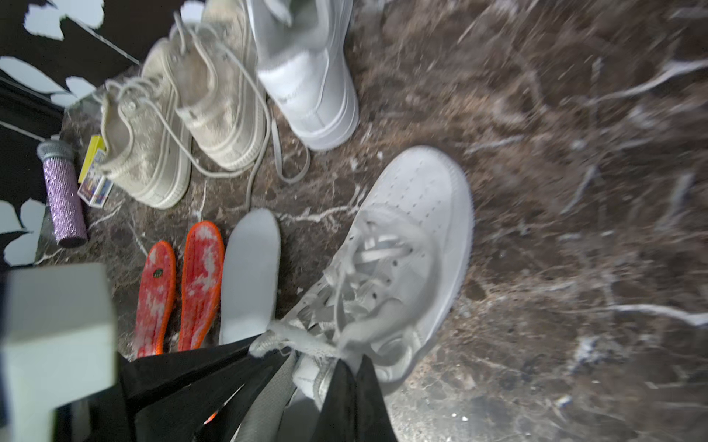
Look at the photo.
> what is distance of the shoe at x=421, y=214 to the camera
Around 182 millimeters.
> Estimate depth: the spot at pixel x=610, y=196.
Somewhere near 192 millimeters.
> Quick check: how far is the spot at pixel x=356, y=122 from the spot at pixel x=258, y=282?
Estimated: 201 millimeters.
> Estimate the real-world distance between the shoe at x=421, y=214 and the spot at pixel x=350, y=86.
Looks like 166 millimeters.
> what depth is the spot at pixel x=625, y=156 at
Roughly 192 millimeters from the viewpoint.
> What's the depth to the spot at pixel x=356, y=122?
About 281 millimeters.
> Which of these is closer to the viewer: the spot at pixel x=183, y=393 or the spot at pixel x=635, y=204?
The spot at pixel x=183, y=393 is in front.
